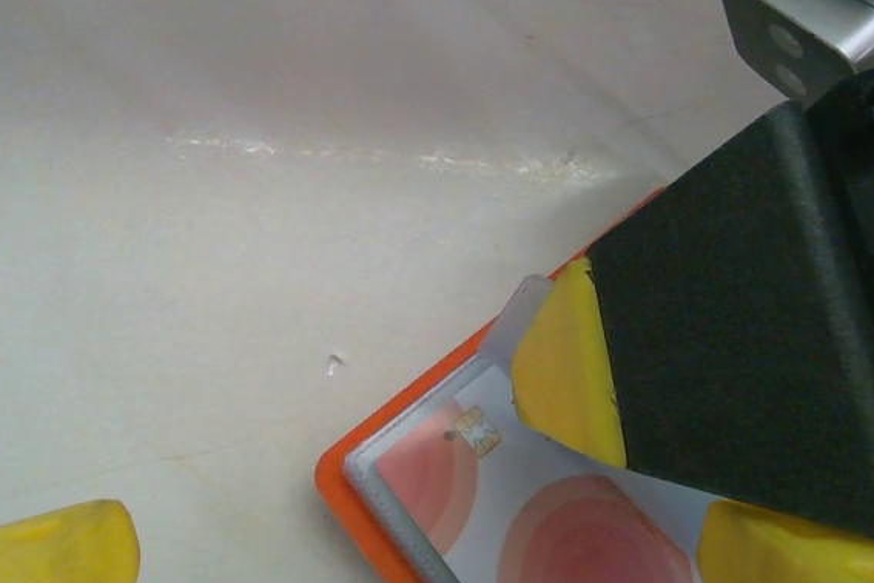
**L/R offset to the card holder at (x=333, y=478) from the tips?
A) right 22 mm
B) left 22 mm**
B

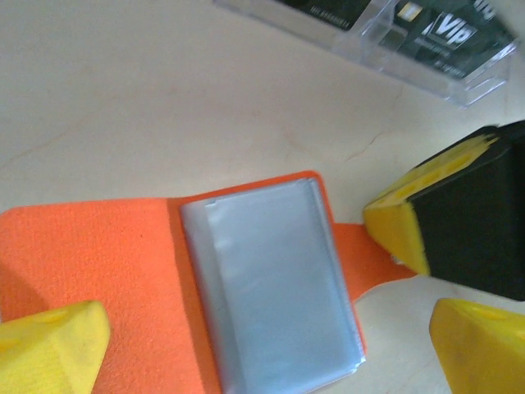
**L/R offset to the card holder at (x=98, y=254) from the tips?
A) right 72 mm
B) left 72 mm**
B

